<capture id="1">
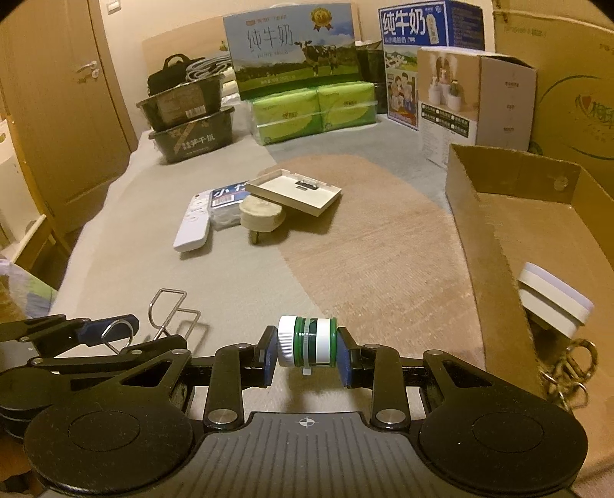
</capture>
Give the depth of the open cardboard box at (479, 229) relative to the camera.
~19.4 cm

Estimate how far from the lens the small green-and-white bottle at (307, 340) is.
~12.7 cm

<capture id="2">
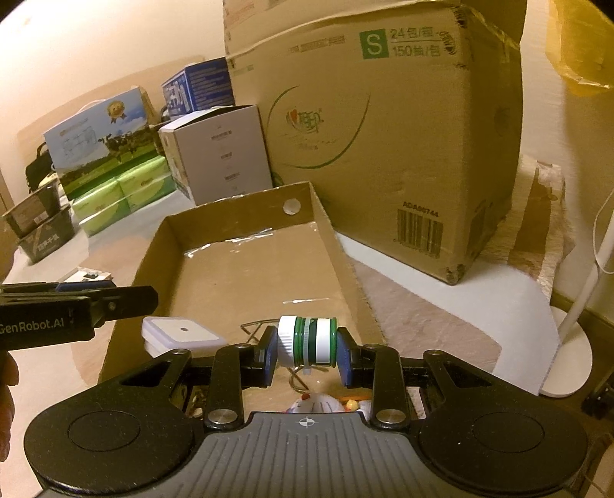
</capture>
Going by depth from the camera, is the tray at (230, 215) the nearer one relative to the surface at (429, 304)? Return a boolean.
false

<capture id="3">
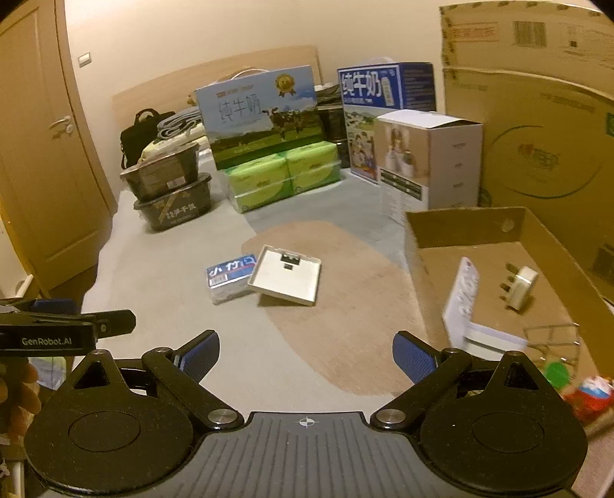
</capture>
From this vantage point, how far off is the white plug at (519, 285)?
~26.3 cm

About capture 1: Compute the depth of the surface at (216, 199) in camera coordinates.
~32.8 cm

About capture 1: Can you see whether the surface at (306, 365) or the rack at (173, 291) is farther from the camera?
the rack at (173, 291)

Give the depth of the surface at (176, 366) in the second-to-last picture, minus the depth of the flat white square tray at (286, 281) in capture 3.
-30.3 cm

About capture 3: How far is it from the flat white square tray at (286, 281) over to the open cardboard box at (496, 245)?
~33.0 cm

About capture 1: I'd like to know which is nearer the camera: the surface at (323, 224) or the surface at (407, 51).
the surface at (323, 224)

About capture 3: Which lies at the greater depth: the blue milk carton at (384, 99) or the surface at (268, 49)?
the surface at (268, 49)

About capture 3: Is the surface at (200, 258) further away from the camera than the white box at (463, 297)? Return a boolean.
true

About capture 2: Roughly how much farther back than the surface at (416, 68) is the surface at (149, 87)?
~117.1 cm

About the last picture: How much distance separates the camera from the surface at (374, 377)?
~26.5 cm

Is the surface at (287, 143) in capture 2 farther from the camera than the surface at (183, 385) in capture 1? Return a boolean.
true

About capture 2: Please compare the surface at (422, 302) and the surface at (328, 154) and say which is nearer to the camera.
the surface at (422, 302)

